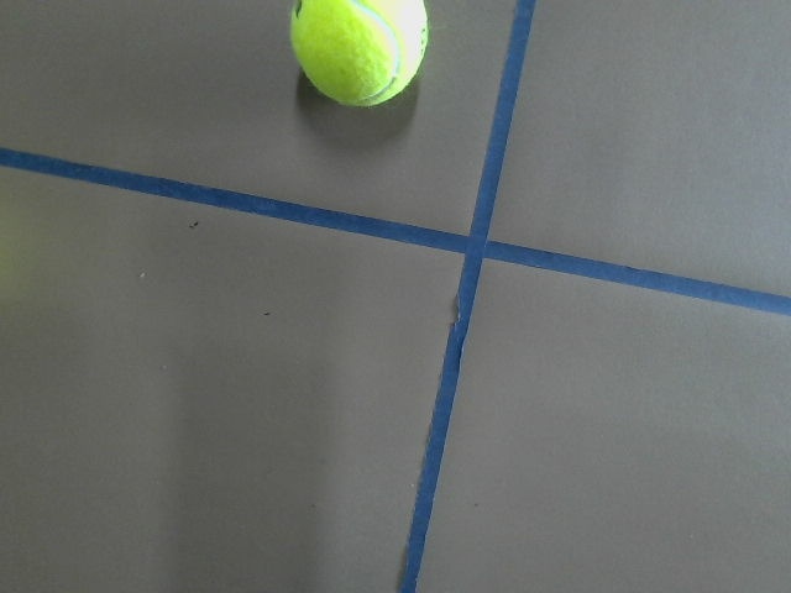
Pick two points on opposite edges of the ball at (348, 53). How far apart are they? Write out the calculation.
Physical size ≈ 6.2 cm
Edge pixels: (294, 53), (424, 53)
Apparent size = 424 - 294 = 130 px
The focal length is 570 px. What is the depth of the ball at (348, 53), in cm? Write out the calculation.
Distance = focal length * physical size / apparent size = 570 * 6.2 / 130 = 27.2 cm
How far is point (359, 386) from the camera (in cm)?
33.3
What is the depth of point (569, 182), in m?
0.323
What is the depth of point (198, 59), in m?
0.321
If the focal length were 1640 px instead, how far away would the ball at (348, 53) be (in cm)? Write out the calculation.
Distance = focal length * physical size / apparent size = 1640 * 6.2 / 130 = 78.2 cm
